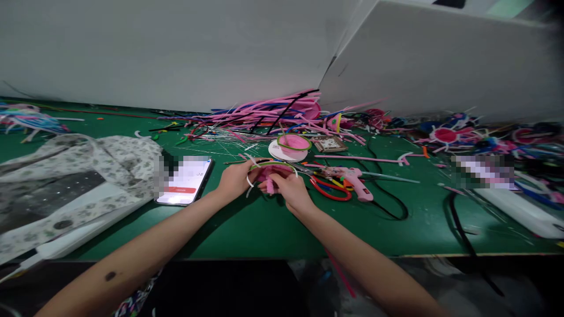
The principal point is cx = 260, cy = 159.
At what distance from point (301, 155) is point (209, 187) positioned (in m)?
0.272

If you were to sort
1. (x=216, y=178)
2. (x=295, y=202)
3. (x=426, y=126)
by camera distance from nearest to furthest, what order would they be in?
1. (x=295, y=202)
2. (x=216, y=178)
3. (x=426, y=126)

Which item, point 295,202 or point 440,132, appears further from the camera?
point 440,132

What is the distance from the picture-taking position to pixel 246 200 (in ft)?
0.972

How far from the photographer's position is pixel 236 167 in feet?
0.895

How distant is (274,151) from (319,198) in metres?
0.202

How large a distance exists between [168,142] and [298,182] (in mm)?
400

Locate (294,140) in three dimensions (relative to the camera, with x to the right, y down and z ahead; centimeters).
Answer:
(10.6, -7.9, 43.2)

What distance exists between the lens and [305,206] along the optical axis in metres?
0.228

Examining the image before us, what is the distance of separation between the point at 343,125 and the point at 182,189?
659mm

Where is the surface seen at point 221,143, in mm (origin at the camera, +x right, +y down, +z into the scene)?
(-124, -67, 434)

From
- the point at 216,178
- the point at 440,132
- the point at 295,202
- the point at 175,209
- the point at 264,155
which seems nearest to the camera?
the point at 295,202

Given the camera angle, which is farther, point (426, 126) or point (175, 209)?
point (426, 126)

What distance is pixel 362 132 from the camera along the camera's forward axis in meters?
0.580

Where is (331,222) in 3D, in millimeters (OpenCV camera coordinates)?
(111, 131, 213)

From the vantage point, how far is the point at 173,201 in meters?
0.275

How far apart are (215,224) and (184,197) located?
95 mm

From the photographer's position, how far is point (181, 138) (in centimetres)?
43.1

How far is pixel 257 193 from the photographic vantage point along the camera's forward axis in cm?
31.1

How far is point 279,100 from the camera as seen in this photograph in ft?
1.640

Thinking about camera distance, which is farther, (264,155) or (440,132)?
(440,132)

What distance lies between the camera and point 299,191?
0.246 m

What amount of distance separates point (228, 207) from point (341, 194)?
26.3 centimetres
